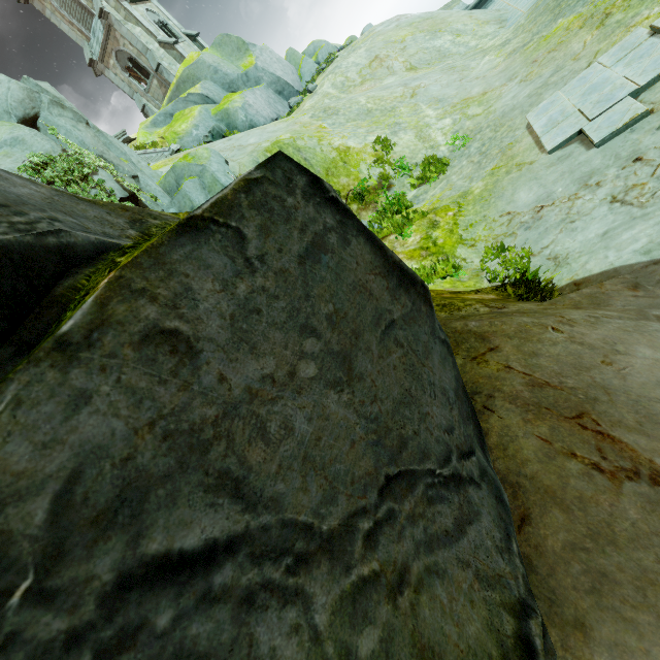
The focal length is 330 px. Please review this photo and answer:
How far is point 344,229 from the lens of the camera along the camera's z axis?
138cm

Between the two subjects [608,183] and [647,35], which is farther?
[647,35]

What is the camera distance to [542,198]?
6.70m

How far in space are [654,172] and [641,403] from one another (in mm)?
4916

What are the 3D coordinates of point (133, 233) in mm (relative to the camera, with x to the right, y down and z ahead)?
(-795, -390, 1336)

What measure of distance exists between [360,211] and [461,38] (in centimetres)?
1338

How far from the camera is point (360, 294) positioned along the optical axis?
136cm

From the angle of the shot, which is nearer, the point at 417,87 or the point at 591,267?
the point at 591,267

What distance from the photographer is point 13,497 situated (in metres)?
0.63

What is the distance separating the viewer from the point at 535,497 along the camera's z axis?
1967 mm

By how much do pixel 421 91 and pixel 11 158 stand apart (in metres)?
14.4

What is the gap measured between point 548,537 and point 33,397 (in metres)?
2.43

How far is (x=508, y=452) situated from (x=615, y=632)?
0.90 m

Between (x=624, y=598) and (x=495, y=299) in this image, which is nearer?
(x=624, y=598)

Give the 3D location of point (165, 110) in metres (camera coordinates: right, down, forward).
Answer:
(-11.25, -14.98, 22.56)

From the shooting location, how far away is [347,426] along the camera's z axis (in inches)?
45.3

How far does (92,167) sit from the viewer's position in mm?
8836

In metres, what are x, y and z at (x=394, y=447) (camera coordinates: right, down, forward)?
(0.25, 0.45, 1.26)

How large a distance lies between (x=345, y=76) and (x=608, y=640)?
23188 millimetres

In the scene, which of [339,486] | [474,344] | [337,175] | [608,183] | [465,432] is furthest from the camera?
[337,175]

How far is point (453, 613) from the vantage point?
1.08 m

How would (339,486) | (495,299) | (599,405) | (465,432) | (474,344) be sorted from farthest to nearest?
(495,299) > (474,344) > (599,405) > (465,432) > (339,486)

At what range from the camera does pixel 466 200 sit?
8.63 m
